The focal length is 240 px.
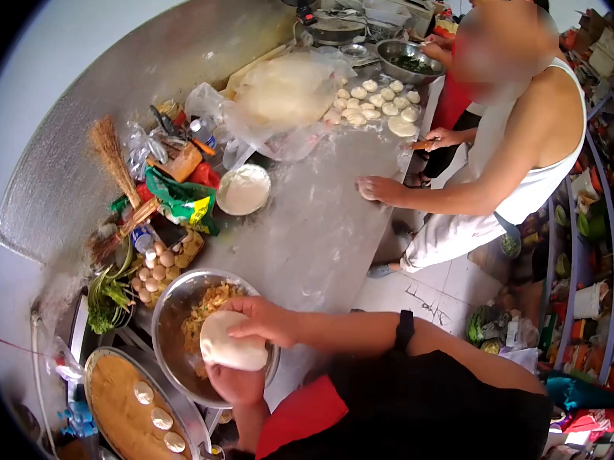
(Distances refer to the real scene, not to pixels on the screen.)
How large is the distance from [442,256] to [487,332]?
816 mm

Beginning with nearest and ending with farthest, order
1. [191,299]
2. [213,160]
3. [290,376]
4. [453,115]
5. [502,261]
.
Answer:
[290,376], [191,299], [213,160], [453,115], [502,261]

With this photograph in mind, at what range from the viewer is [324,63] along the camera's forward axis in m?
0.883

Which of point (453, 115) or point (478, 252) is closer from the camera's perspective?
point (453, 115)

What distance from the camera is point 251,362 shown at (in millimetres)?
308

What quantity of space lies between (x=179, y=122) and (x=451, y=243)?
103.2 centimetres

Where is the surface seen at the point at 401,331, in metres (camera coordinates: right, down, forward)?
(0.141, 0.155, 0.312)

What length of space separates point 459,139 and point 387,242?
0.836 m

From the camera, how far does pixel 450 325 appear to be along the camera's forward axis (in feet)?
4.412

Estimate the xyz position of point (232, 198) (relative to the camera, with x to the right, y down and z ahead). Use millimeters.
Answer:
(-232, -96, 700)

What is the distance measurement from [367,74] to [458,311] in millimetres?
1662

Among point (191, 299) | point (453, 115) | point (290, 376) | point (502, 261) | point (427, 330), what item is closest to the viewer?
point (427, 330)

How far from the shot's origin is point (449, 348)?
0.766 ft

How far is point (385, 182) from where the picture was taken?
0.692 metres

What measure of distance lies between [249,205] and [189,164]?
214 mm

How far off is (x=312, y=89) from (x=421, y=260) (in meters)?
0.917

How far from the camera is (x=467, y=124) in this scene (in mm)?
894

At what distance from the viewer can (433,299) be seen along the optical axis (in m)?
1.390

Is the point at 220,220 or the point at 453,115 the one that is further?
the point at 453,115

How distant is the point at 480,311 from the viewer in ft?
3.852

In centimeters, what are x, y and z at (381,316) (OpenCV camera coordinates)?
(11.1, 13.2, 33.0)

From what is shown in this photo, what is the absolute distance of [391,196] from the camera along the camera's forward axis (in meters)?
0.656

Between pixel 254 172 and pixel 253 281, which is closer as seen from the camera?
pixel 253 281
